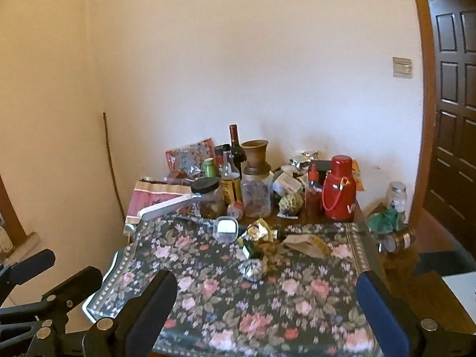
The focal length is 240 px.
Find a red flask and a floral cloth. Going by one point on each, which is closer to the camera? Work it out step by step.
Red flask: at (340, 186), depth ≈ 65.5 cm
Floral cloth: at (301, 319), depth ≈ 44.3 cm
Compare the depths: 44.3 < 65.5
Closer: floral cloth
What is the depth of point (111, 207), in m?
1.11
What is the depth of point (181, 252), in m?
0.67
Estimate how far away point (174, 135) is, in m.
1.01
